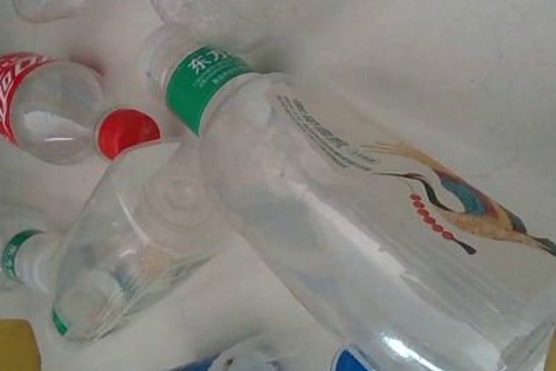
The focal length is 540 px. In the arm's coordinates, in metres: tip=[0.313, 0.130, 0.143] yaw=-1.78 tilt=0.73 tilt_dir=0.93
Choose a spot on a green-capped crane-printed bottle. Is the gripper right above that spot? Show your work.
Green-capped crane-printed bottle: pixel (397, 238)
Where the gripper would land: (463, 235)
Gap right in the picture ~ -0.016 m
Gap up in the picture ~ -0.002 m
Picture right, in the arm's axes = (cos(yaw), sin(yaw)) = (cos(-1.78), sin(-1.78)) = (-0.208, -0.978)
Picture up, in the arm's axes = (-sin(yaw), cos(yaw)) = (0.978, -0.208)
Move = gap right * picture right + gap up * picture up = -0.016 * (-0.208, -0.978) + (-0.002) * (0.978, -0.208) = (0.001, 0.016) m
Target = tip + move = (0.313, 0.130) + (0.001, 0.016) = (0.314, 0.146) m
Distance to move = sqrt(0.001**2 + 0.016**2) = 0.016 m
Lined up (within 0.02 m)? 0.016 < 0.02, so yes
